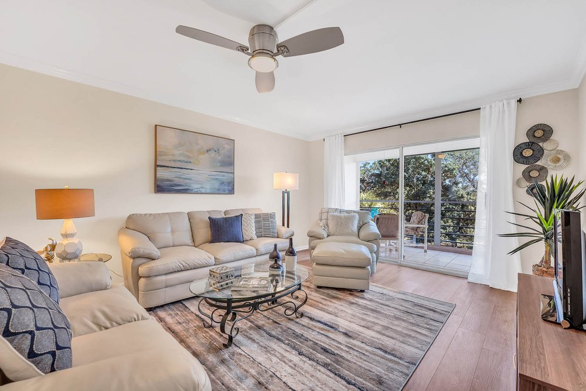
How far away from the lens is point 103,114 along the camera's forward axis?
3.02 m

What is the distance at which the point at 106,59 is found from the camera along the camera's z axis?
2541 millimetres

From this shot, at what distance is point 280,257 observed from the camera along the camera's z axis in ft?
8.52

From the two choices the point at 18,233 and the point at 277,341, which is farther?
the point at 18,233

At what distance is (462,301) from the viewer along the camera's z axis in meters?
2.87

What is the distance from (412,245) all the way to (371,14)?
4791 millimetres

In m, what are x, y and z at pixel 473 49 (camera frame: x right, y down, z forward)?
(1.69, -1.37, 2.34)

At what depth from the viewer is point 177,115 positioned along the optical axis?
143 inches

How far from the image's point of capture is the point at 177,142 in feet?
11.8

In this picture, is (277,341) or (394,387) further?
(277,341)

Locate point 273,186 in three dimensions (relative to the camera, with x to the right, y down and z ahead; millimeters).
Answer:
(-338, -156, 4426)

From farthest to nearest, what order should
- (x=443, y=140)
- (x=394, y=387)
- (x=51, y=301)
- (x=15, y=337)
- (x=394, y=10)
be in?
(x=443, y=140) > (x=394, y=10) > (x=394, y=387) > (x=51, y=301) > (x=15, y=337)

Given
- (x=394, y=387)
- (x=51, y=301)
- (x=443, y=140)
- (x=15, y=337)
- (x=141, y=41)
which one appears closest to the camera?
(x=15, y=337)

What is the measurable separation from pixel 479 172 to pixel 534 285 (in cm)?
214

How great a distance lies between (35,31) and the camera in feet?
6.96

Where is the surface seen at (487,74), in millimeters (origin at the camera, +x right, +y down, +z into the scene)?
(2187, -1366, 2809)

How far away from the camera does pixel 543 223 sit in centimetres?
271

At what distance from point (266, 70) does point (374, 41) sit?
39.7 inches

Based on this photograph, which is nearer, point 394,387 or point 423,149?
point 394,387

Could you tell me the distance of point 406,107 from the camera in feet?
12.7

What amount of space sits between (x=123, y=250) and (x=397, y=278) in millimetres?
3543

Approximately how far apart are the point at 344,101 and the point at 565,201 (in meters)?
2.75

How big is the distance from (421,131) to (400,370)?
361 centimetres
